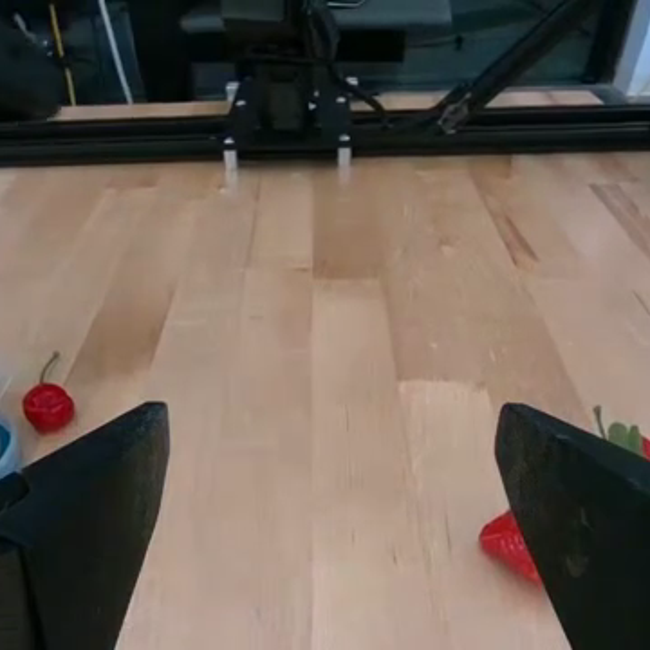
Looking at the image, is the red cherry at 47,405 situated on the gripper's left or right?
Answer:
Left.
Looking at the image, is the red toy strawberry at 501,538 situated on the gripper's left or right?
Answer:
Right.
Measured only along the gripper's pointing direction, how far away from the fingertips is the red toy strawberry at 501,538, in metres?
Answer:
About 0.095 metres.
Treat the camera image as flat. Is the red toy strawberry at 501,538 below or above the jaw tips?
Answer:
Below.
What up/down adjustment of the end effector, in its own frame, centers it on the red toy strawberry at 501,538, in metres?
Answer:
0.103 metres down.
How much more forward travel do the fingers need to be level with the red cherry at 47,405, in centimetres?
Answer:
About 17.0 centimetres.
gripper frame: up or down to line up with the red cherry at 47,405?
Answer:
Down.
